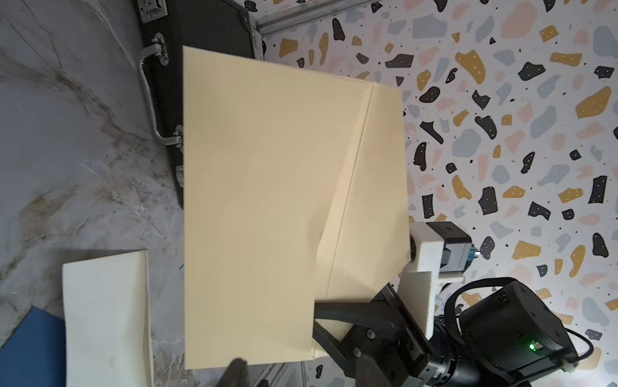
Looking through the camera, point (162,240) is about 389 mm away.
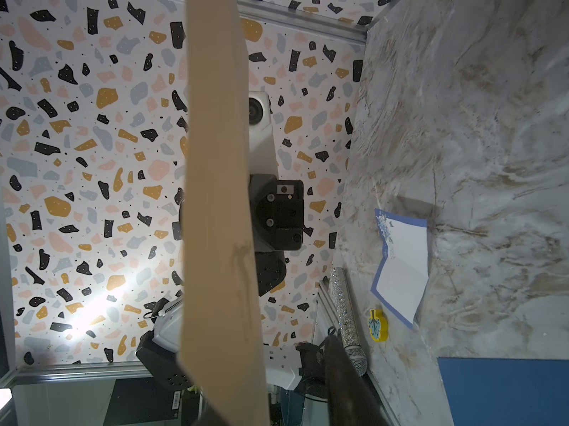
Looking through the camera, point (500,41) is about 271 mm away.
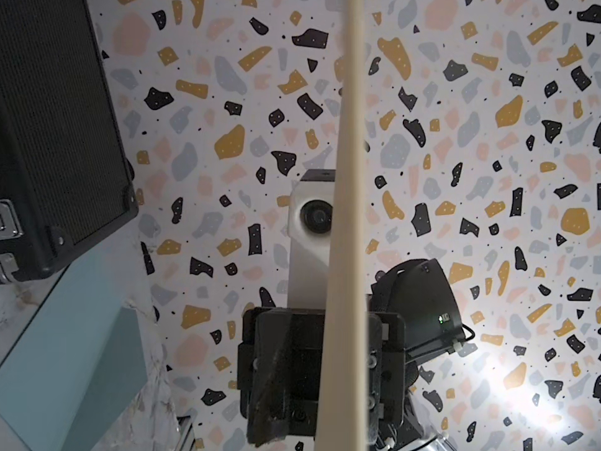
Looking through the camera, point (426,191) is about 746 mm away.
